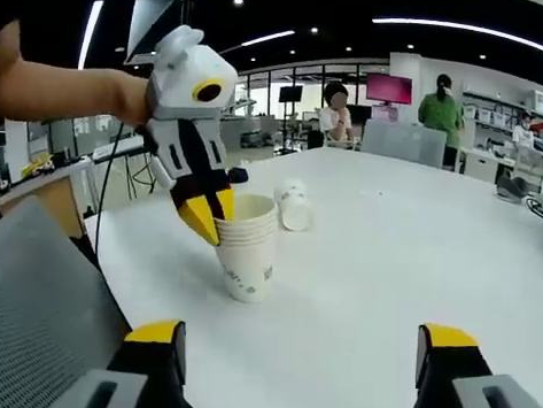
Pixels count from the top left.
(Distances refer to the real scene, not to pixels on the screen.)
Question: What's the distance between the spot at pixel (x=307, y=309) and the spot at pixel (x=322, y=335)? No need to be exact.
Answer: The distance is about 4cm.

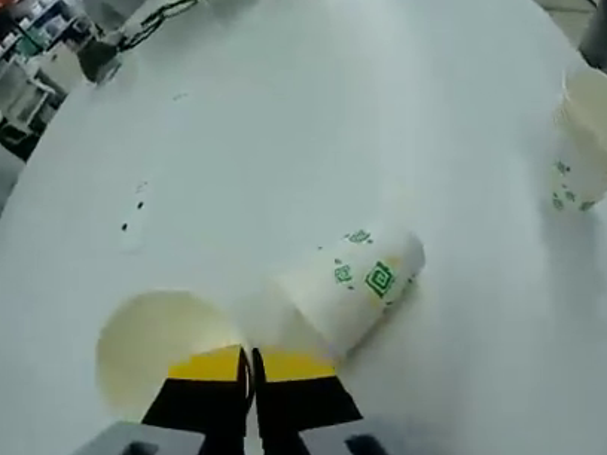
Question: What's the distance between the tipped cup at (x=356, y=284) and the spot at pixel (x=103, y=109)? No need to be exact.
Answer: The distance is about 65cm.

